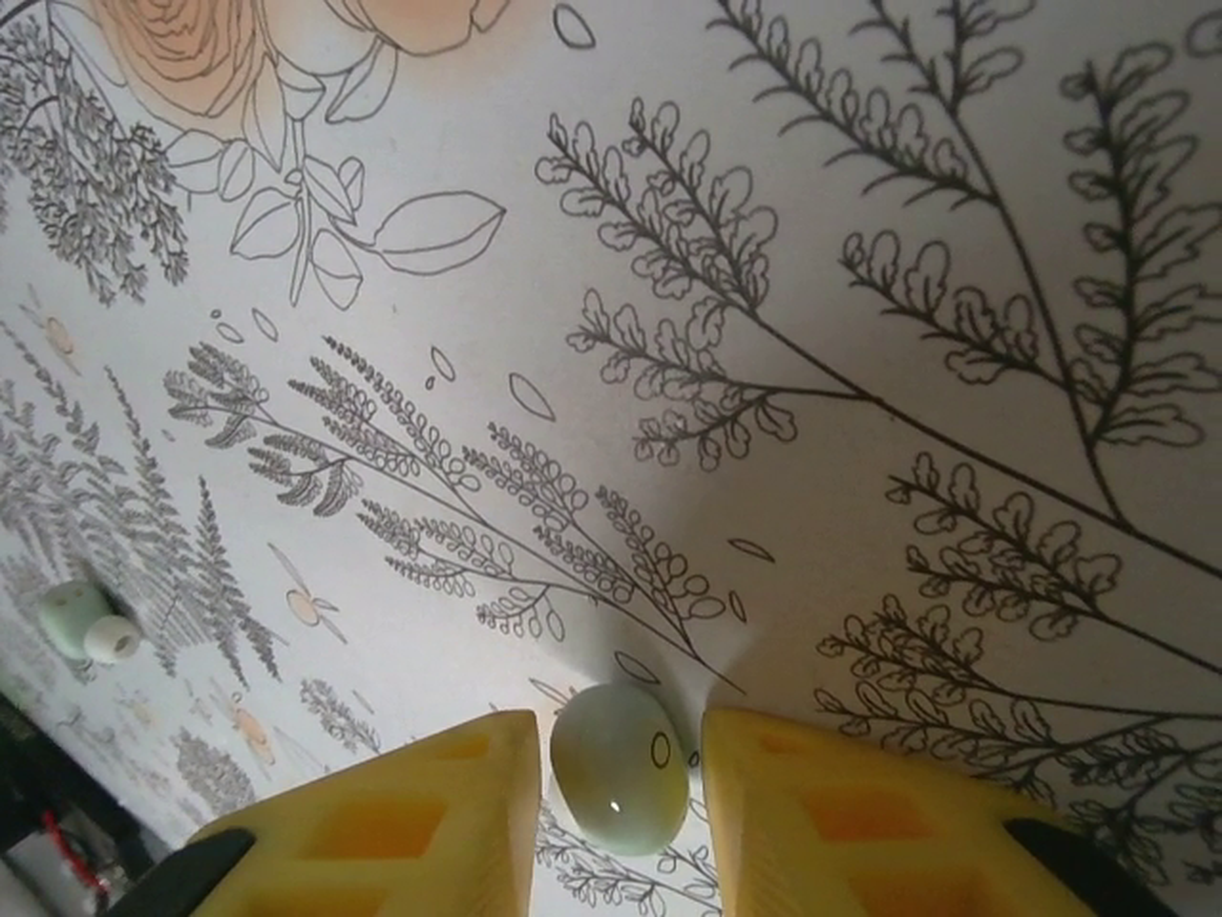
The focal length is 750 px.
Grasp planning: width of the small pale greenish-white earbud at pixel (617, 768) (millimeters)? 17
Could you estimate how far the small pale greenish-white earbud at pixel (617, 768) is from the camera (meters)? 0.089
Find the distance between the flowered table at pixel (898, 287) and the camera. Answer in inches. 2.3
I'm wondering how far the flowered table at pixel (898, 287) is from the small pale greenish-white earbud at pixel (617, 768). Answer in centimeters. 6.3
